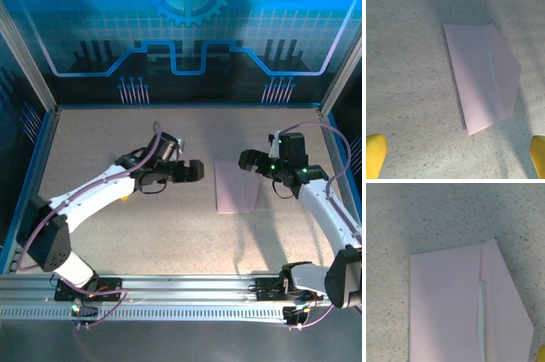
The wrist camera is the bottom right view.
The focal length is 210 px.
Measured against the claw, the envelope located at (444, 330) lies right.
